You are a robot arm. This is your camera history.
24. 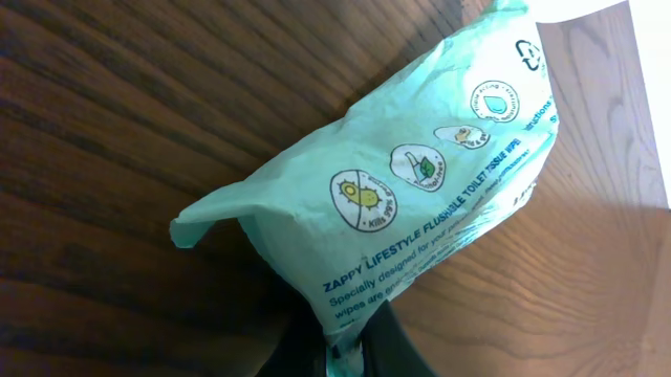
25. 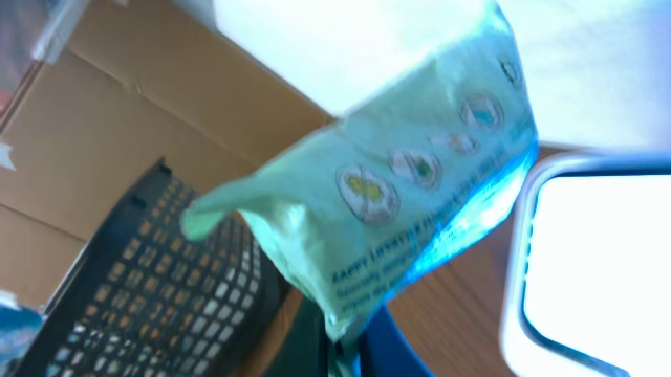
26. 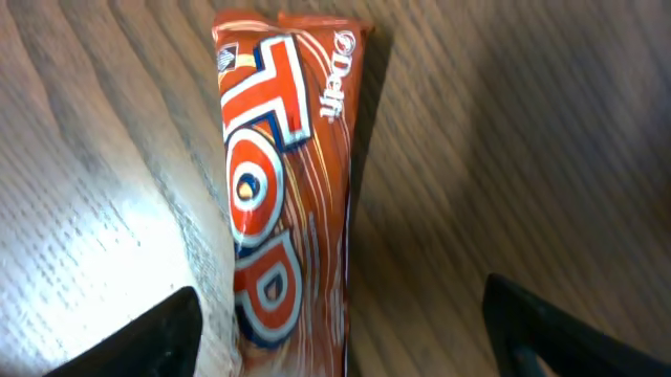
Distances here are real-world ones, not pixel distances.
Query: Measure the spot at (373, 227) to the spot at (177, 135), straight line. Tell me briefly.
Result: approx 7.7 centimeters
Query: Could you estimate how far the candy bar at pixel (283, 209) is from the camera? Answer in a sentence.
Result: That's 9.8 centimeters.
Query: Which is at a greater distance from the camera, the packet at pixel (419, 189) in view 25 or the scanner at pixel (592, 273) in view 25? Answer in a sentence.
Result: The scanner is farther.
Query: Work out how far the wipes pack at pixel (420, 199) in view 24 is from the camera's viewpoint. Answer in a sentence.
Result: That's 7.7 centimeters.
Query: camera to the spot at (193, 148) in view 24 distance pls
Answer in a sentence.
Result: It's about 7.2 centimeters away.
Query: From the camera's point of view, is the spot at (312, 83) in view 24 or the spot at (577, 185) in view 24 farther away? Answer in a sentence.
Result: The spot at (577, 185) in view 24 sits farther back.
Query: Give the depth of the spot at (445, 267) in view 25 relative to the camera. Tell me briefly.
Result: 30.9 centimeters from the camera.
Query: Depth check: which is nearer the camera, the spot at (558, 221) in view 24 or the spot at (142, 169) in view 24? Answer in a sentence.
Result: The spot at (142, 169) in view 24 is closest.
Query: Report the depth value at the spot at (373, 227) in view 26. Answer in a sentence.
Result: It's about 12.4 centimeters away.
